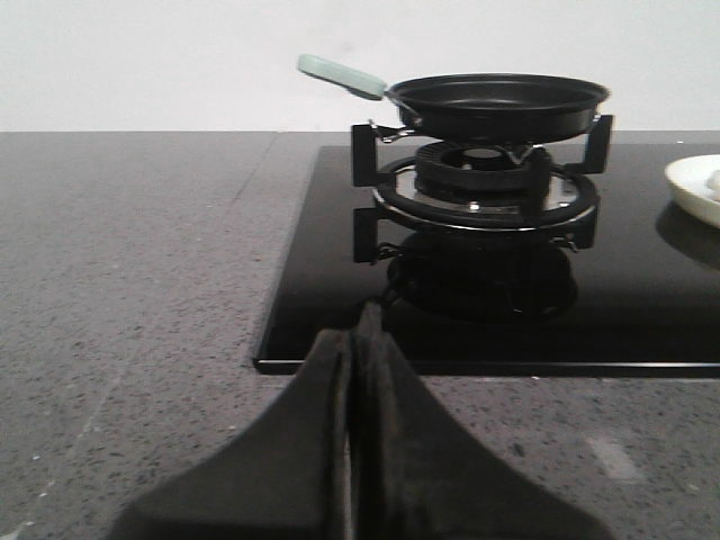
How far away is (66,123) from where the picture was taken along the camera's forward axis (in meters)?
0.715

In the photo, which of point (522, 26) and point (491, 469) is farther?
point (522, 26)

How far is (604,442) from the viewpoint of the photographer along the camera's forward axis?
0.696ft

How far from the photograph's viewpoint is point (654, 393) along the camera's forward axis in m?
0.238

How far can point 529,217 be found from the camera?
38.7 cm

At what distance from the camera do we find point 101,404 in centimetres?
23.3

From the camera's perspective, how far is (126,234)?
40.4 centimetres

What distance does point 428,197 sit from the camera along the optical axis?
0.429 m

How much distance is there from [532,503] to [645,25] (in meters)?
0.739

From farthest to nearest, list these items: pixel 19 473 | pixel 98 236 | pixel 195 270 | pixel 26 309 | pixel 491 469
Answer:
pixel 98 236 > pixel 195 270 > pixel 26 309 > pixel 19 473 > pixel 491 469

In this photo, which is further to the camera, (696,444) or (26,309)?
(26,309)

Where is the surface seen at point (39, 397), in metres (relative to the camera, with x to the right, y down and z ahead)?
(-0.137, 0.065, 0.237)

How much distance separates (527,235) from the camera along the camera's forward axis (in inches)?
14.91

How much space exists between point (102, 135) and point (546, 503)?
74.4cm

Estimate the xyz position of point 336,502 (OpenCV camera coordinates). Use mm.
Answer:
(-3, 30, 66)

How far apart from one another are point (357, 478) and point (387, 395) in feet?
0.065

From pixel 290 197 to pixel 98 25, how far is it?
0.383m

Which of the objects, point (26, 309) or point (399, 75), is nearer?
point (26, 309)

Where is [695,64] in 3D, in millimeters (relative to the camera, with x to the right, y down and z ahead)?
(410, -221, 681)

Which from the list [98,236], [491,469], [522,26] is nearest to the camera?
[491,469]

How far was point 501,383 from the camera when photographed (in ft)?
0.803

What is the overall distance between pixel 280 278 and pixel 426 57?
0.447 metres

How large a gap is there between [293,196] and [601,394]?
1.024 feet
